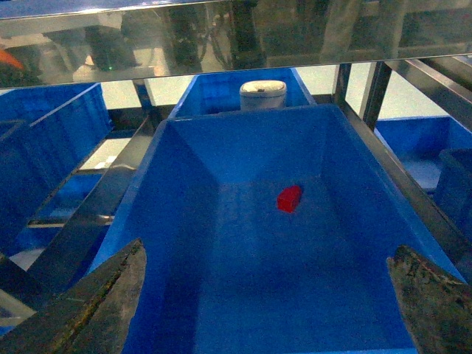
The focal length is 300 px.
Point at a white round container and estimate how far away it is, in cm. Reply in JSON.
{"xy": [263, 95], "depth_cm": 81.1}
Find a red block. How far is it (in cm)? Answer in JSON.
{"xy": [289, 199], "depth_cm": 58.2}
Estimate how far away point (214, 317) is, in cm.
43.2
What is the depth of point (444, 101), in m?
0.596
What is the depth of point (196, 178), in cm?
67.4
